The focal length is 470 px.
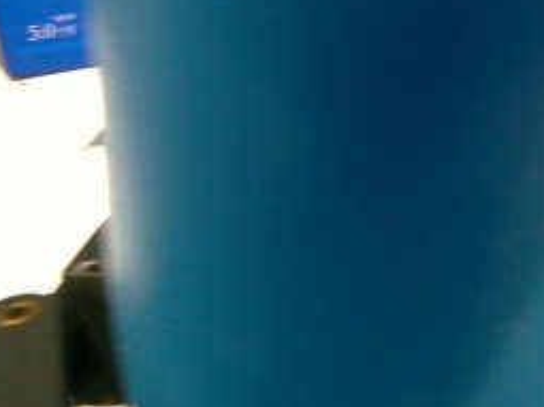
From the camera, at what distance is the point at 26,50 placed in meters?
0.315

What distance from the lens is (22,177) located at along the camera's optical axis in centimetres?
21.9

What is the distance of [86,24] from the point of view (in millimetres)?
330

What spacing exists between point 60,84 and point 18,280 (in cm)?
19.9

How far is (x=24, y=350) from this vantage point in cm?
7.1

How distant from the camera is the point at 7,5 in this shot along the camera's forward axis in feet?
0.969

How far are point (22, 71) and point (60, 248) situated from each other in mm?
203

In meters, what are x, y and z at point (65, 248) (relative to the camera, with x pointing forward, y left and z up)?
(0.179, 0.081, -0.018)

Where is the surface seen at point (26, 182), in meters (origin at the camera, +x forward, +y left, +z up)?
(0.216, 0.117, 0.010)

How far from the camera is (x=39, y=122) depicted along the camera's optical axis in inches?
10.60

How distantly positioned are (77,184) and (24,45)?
0.162 m

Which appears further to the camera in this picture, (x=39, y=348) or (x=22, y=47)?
(x=22, y=47)

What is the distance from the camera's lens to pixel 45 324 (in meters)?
0.077

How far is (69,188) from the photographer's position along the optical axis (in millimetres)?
214

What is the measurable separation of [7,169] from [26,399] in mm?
195
